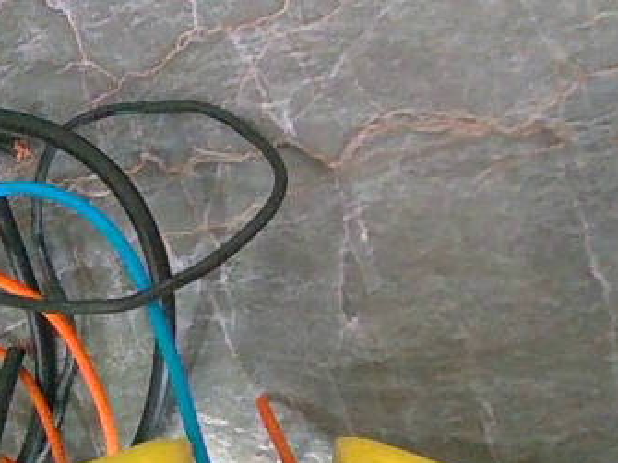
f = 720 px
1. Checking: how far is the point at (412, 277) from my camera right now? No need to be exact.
10 centimetres
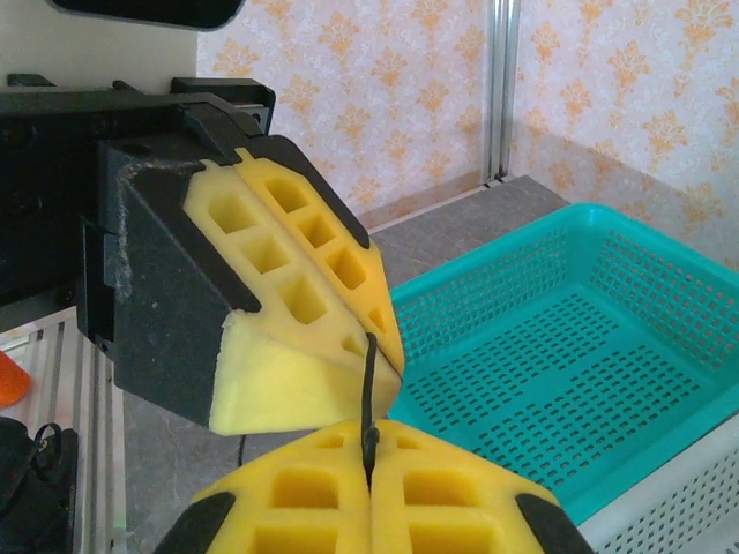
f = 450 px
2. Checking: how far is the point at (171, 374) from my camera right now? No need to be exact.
10 centimetres
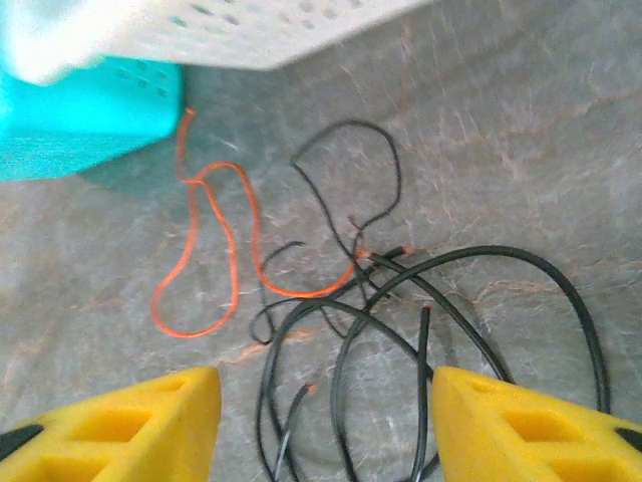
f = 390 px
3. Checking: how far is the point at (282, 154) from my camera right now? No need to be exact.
20 centimetres
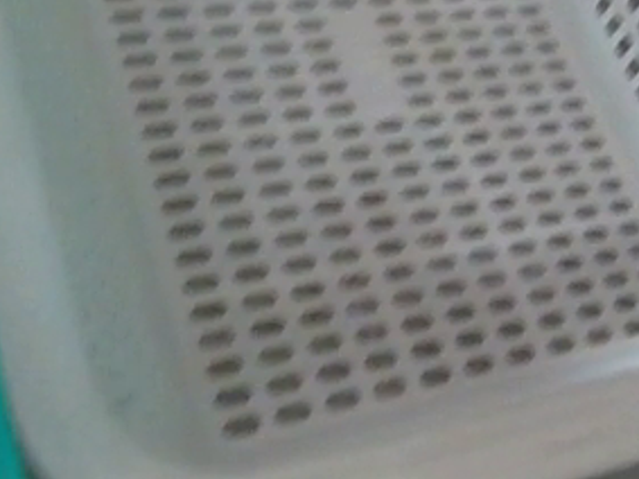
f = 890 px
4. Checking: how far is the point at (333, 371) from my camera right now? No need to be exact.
28 centimetres
